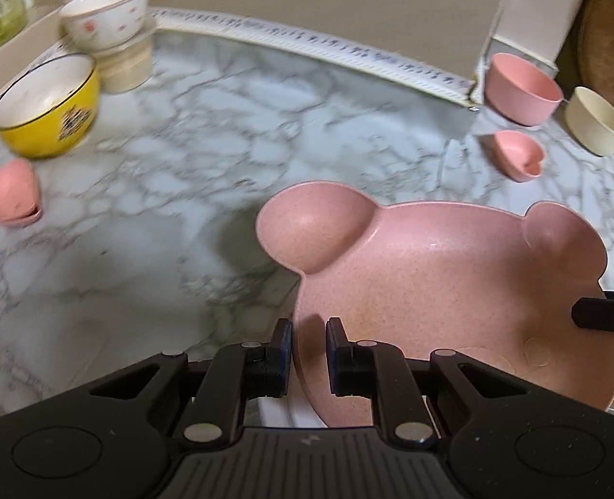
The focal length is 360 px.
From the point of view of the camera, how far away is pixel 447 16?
0.875ft

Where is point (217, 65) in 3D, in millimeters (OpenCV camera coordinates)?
(-112, -229, 399)

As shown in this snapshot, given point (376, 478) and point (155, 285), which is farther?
point (155, 285)

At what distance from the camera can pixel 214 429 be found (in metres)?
0.061

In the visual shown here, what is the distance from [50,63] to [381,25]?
0.376 meters

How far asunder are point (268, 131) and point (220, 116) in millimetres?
58

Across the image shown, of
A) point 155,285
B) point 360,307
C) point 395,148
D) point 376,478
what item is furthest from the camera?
point 395,148

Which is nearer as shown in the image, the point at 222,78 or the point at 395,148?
the point at 395,148

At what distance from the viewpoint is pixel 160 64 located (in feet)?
1.348

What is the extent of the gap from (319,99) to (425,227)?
247 millimetres

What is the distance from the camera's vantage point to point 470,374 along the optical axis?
0.084 metres

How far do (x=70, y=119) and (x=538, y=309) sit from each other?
41.1cm

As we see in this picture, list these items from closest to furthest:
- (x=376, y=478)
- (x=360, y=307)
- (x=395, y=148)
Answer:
(x=376, y=478), (x=360, y=307), (x=395, y=148)

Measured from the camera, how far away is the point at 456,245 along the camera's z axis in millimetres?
202

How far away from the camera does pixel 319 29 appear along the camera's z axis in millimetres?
332

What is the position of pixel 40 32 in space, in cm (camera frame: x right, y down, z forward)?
(-32.8, -26.1, 28.9)

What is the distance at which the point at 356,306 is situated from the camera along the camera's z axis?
0.180 metres

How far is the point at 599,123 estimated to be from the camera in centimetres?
35.7

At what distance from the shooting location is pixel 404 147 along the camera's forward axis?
0.353m

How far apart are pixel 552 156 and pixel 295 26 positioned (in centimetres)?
35.7

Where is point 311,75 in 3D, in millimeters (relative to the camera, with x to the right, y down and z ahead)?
(4, -192, 368)

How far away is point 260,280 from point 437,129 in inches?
9.87
